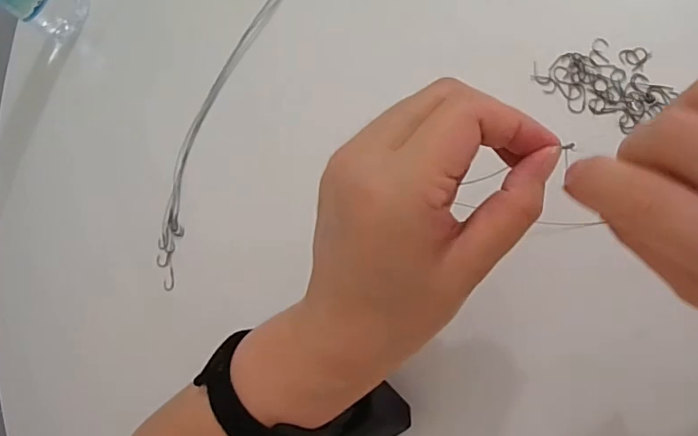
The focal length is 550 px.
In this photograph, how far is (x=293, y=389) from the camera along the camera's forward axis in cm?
22.3

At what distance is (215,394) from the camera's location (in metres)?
0.242

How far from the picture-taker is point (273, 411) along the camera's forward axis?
0.227 m

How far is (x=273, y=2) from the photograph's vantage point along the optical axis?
0.374 m

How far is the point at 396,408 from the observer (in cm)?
28.3
